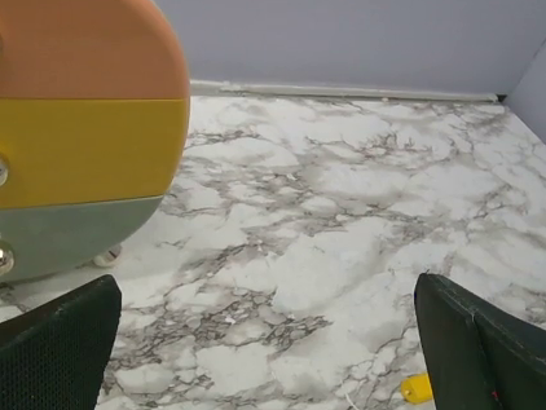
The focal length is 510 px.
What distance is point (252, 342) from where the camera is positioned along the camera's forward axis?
0.407 m

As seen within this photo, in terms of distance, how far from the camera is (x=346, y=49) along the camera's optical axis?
71.6cm

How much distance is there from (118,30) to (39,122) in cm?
6.6

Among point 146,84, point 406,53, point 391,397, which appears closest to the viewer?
point 146,84

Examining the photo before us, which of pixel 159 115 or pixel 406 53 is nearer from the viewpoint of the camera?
pixel 159 115

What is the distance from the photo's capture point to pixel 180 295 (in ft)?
1.371

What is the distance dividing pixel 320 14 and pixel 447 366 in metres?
0.606

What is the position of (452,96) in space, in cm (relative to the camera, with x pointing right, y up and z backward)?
(30.0, 18.2, -84.3)

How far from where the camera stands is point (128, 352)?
37.0 centimetres

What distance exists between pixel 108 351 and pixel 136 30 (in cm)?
18.3

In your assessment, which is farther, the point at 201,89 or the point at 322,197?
the point at 201,89

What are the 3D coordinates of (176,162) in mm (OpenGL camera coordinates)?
(-64, 28, -342)

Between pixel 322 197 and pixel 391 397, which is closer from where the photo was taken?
pixel 391 397

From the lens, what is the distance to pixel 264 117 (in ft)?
2.074

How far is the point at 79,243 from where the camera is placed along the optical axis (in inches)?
14.22

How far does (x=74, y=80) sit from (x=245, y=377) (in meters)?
0.241

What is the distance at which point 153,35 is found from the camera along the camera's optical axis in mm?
271

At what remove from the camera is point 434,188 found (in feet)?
2.102

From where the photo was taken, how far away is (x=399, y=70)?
786 millimetres

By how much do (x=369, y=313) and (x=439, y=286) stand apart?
34.9 centimetres

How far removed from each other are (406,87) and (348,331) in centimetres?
50.3

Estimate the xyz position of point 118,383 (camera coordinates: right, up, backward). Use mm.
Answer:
(-108, -124, -352)

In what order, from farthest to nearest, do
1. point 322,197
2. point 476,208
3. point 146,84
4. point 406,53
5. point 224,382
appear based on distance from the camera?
point 406,53 → point 476,208 → point 322,197 → point 224,382 → point 146,84
